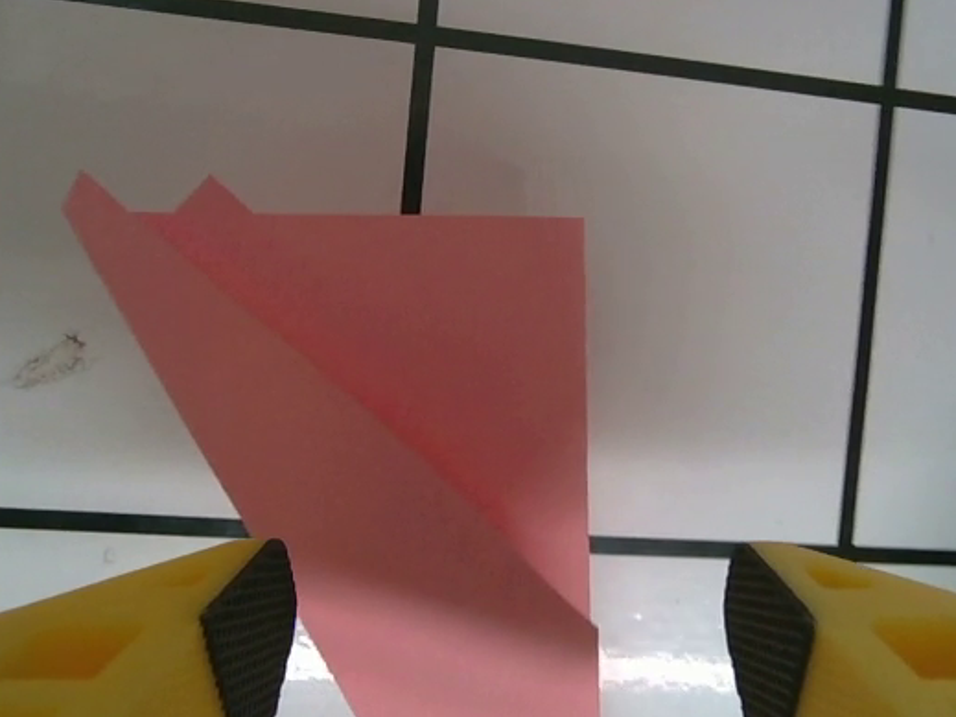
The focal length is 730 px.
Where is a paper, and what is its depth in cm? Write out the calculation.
Pixel: (374, 376)
Opposite edges: (324, 215), (340, 685)
Apparent size = √((340 − 324)² + (685 − 215)²) = 470 px
Actual size ≈ 8.9 cm
Depth = focal length × actual size / apparent size = 730 × 8.9 / 470 = 13.8 cm
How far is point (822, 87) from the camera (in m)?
0.154
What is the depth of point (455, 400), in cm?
14.5
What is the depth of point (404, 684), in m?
0.136
